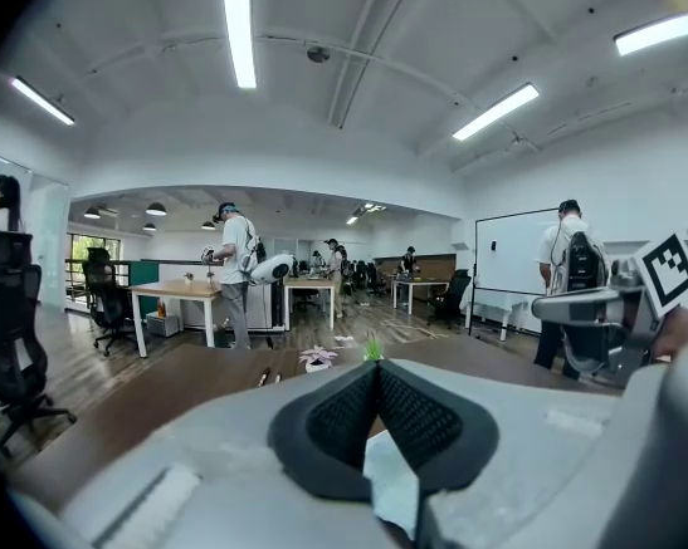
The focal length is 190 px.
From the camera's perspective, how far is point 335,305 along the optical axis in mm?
3500

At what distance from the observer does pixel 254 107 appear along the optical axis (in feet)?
7.212

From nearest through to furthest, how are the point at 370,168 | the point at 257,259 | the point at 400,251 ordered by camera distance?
the point at 257,259 < the point at 370,168 < the point at 400,251

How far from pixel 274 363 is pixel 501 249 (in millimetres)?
2310

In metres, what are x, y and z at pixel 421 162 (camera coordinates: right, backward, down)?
(1.362, -2.899, -2.032)

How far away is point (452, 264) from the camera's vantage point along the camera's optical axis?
3.459 m

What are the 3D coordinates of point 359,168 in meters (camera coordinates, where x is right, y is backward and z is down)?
(0.200, -2.681, -1.637)

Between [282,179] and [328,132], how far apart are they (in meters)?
1.058

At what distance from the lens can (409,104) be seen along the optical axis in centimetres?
195.2

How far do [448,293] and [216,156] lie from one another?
14.057 feet

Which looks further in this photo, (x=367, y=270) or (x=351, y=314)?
(x=367, y=270)

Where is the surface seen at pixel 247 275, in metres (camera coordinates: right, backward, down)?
(-0.926, -1.753, 0.018)

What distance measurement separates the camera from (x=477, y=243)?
1.964 meters

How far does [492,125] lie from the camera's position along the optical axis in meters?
1.674

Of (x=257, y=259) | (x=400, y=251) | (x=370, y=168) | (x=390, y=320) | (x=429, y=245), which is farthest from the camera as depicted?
(x=400, y=251)

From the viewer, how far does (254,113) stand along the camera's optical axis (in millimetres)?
2223

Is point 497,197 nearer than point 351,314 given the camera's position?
Yes

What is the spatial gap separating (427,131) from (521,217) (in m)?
2.075

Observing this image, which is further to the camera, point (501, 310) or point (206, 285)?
point (501, 310)

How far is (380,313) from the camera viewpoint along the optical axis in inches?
152.58

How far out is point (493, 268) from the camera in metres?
1.770

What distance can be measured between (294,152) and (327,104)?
34.76 inches

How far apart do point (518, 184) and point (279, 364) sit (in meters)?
3.552
